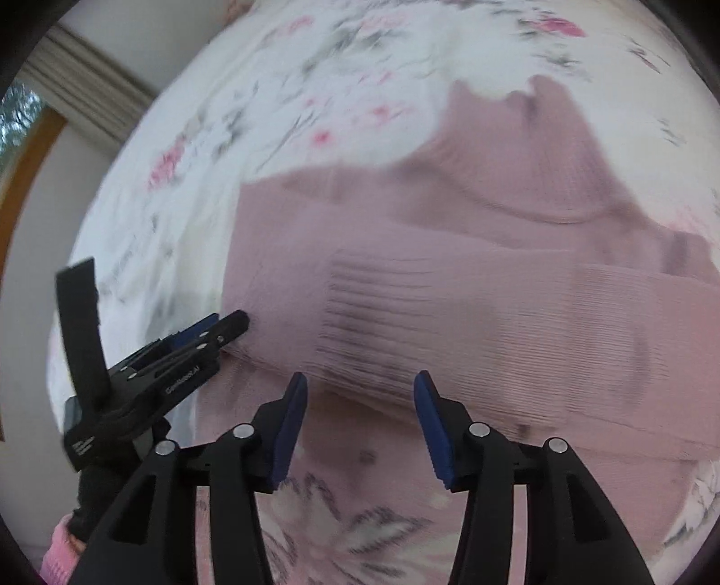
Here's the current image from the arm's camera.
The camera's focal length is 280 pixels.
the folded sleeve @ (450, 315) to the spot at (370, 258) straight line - 69 millimeters
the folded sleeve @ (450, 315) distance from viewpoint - 168 millimeters
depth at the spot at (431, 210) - 187 millimeters
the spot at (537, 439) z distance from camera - 129 millimeters
